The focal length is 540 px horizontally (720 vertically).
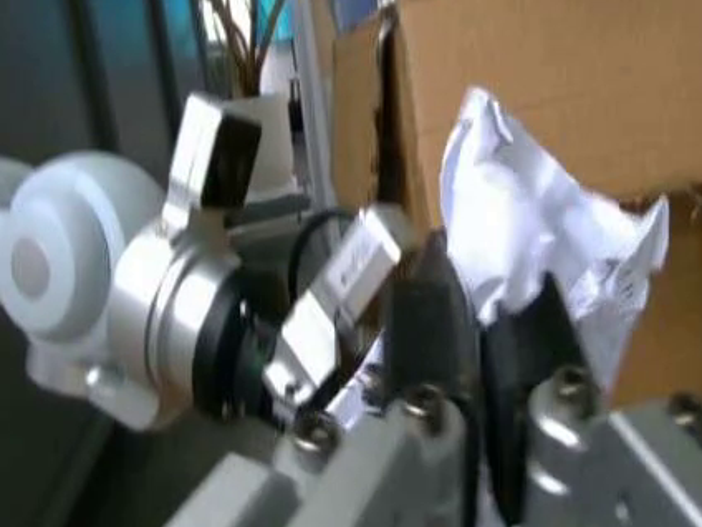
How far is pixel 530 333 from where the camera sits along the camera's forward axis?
104 millimetres

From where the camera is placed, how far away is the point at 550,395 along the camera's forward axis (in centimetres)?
9.0

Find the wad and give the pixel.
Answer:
[530,227]

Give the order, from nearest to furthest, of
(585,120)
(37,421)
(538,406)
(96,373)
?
(538,406)
(96,373)
(585,120)
(37,421)

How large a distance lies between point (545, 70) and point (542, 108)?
0.027 meters

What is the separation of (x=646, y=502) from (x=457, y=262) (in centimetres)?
5.8

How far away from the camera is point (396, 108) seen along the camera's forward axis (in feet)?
1.607

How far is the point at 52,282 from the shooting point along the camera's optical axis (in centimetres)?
30.1

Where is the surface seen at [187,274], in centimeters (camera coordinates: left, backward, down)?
(8.5, -28.9, 0.4)

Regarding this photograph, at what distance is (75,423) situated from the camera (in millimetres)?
817

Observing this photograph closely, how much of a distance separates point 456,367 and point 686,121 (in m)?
0.467

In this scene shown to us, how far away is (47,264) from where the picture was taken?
30.0 centimetres

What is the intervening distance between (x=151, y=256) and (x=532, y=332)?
237 millimetres

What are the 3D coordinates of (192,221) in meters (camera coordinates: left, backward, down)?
(0.083, -0.292, -0.017)

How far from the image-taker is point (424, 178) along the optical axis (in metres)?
0.450

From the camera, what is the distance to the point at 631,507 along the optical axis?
2.82 inches

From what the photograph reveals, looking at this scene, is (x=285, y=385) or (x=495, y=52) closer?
(x=285, y=385)

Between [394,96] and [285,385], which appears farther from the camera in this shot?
[394,96]
